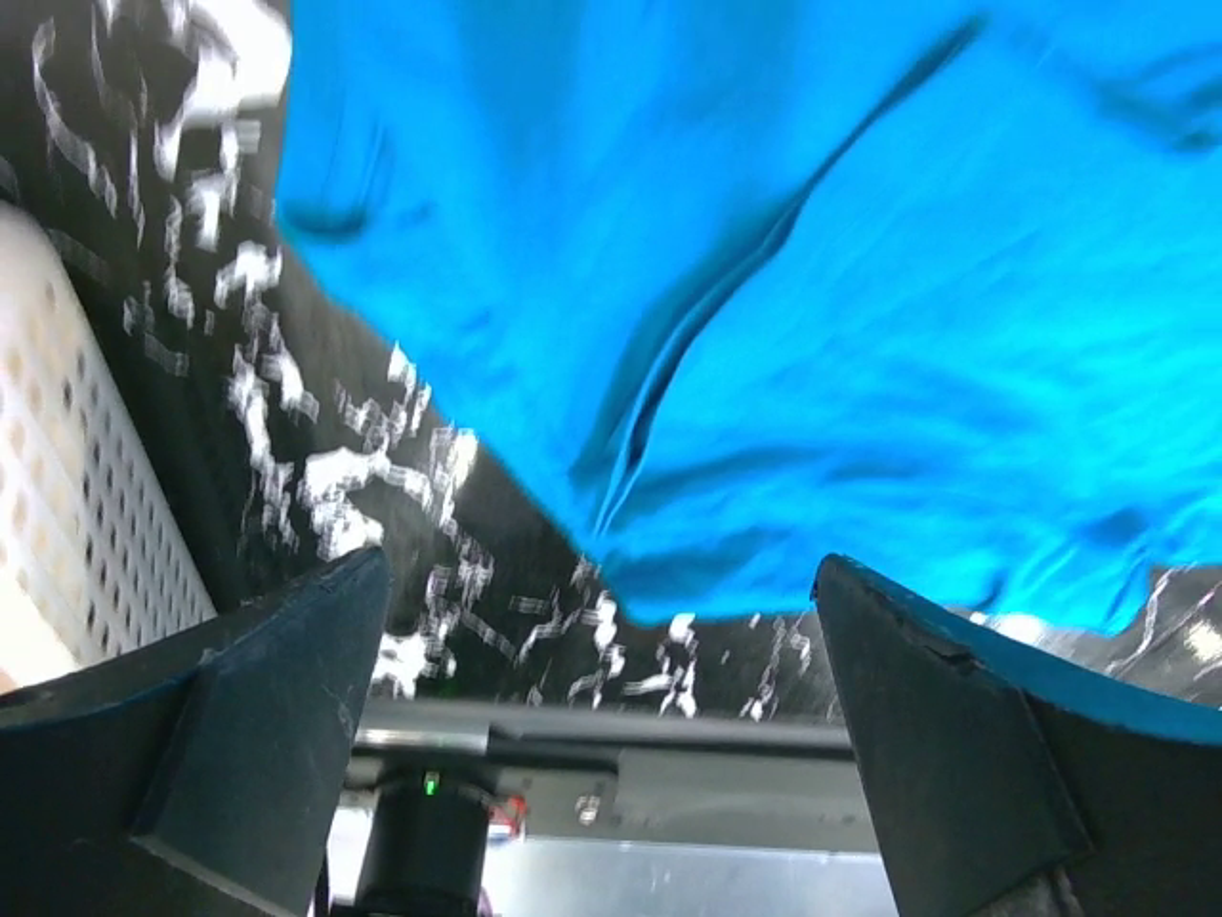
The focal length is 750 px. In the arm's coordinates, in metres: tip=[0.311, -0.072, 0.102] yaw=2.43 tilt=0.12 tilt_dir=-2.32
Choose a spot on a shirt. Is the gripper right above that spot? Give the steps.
Shirt: pixel (764, 287)
Going straight down, the gripper lands at: (607, 327)
Offset right in the picture: about 0.042 m
Offset up in the picture: about 0.015 m
Picture right, in the arm's axes = (cos(yaw), sin(yaw)) = (cos(2.43), sin(2.43)) = (-0.757, 0.653)
Picture up, in the arm's axes = (-sin(yaw), cos(yaw)) = (-0.653, -0.757)
Move = offset right * picture right + offset up * picture up = 0.042 * (-0.757, 0.653) + 0.015 * (-0.653, -0.757) = (-0.042, 0.016) m
Target = tip + move = (0.311, -0.072) + (-0.042, 0.016) = (0.269, -0.056) m
Length of the move = sqrt((-0.042)^2 + 0.016^2) = 0.045 m
Lined up (within 0.02 m)? 0.045 >= 0.02, so no
